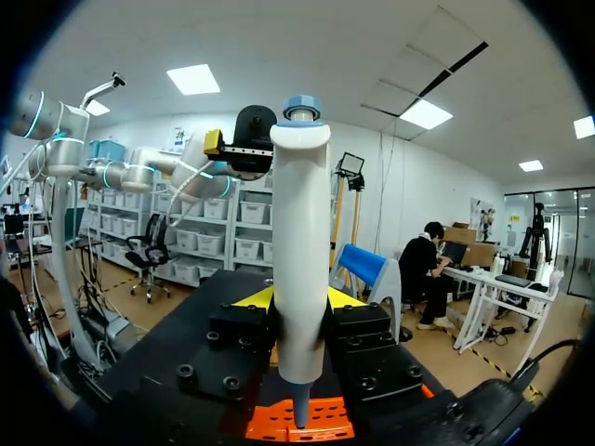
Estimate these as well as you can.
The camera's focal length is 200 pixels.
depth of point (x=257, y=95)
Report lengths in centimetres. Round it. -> About 221 centimetres.
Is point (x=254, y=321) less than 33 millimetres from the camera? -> No.
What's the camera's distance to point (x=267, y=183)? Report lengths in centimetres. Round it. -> Estimated at 240 centimetres.
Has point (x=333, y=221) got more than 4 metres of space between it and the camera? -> No.
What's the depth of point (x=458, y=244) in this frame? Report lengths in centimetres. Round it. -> That's 167 centimetres.
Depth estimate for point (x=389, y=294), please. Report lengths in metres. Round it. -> It's about 0.35 metres away.
